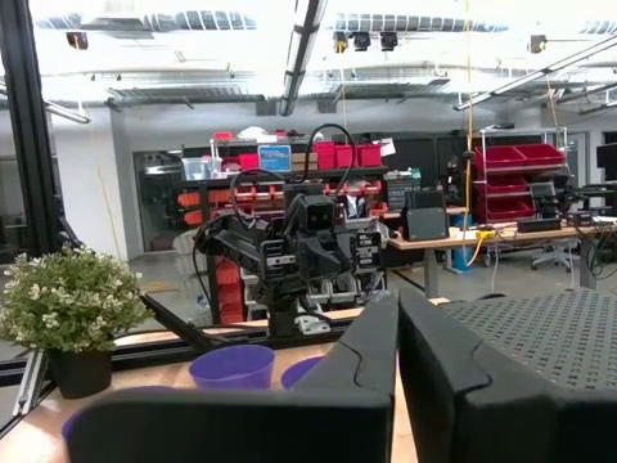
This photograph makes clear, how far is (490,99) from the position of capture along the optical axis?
15.885 feet

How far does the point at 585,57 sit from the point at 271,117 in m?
3.594

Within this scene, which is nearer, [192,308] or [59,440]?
[59,440]

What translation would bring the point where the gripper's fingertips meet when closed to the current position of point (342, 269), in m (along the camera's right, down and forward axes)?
(0.025, 0.031, 0.444)

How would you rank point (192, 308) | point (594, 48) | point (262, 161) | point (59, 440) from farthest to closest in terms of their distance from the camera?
point (594, 48), point (192, 308), point (262, 161), point (59, 440)

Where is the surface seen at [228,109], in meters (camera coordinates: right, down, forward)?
(-0.948, -1.464, 5.146)

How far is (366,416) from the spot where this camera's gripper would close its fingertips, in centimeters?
7.6

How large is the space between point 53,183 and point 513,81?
5049 mm

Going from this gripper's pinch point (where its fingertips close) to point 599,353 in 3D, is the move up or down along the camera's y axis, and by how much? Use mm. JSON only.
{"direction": "down", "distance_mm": 72}

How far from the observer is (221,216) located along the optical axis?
2.813ft

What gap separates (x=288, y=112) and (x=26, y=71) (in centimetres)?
439.7

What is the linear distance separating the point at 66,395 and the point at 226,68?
4475mm

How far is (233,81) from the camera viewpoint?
4681mm

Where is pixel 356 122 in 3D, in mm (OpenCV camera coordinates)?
(585, -1288, 4915)

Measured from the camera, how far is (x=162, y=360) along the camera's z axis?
739 millimetres

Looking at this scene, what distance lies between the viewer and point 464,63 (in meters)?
4.499

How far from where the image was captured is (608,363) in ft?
0.889

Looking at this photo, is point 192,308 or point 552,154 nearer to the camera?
point 192,308

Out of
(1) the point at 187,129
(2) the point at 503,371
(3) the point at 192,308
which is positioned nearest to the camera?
(2) the point at 503,371

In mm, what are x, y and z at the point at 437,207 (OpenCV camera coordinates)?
(813, -149, 2542)

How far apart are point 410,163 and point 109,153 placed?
3510mm

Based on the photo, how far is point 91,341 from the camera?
578mm

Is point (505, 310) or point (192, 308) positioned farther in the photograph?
point (192, 308)

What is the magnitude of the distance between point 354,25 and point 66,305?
3.859 meters

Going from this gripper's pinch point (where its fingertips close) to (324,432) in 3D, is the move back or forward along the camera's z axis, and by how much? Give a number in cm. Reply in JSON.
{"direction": "back", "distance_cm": 7.3}

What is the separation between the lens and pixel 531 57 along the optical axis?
14.615 feet

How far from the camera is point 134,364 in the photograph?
0.736 m
